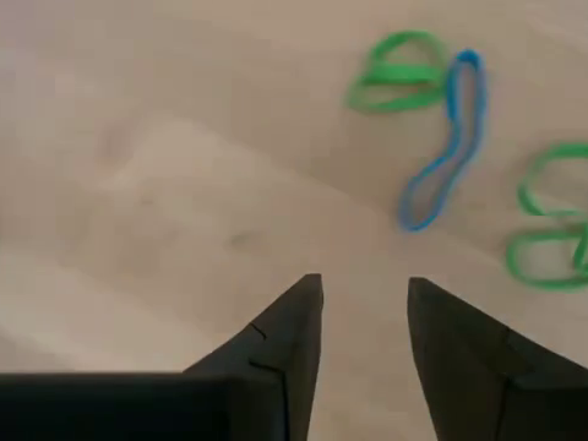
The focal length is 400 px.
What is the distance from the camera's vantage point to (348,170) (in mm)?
177

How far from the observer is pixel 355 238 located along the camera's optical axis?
0.181 metres

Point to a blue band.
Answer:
[453, 139]

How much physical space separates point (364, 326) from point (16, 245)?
17.8cm

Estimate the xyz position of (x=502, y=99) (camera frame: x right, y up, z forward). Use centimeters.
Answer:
(8.8, 5.1, 16.0)

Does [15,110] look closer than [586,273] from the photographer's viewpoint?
No

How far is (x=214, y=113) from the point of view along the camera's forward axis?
7.20 inches

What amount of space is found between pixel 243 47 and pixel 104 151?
82 millimetres

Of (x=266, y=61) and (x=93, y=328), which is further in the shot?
(x=93, y=328)

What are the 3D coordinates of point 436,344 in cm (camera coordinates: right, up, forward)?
(3.1, -2.7, 8.2)

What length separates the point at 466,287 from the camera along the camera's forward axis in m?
0.176

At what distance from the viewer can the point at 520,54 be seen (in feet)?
0.512

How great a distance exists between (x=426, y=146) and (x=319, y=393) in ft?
0.429

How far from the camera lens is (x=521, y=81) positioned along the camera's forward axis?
15.8 cm

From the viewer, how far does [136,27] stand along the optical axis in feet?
0.599

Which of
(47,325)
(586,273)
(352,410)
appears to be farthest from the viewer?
(47,325)

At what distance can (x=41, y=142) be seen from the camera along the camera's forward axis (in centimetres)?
20.0

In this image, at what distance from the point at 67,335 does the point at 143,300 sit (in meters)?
0.048
